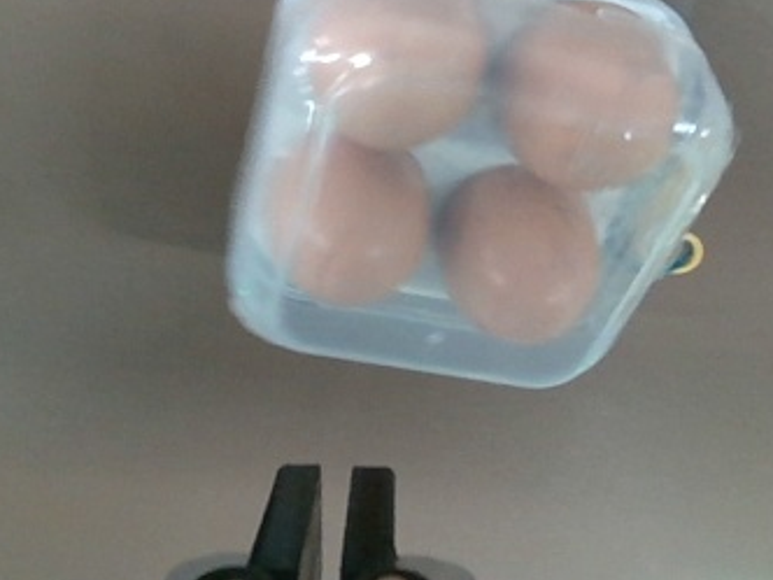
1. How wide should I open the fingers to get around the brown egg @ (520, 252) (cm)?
3.9 cm
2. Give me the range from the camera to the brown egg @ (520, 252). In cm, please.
21.8 cm or so.
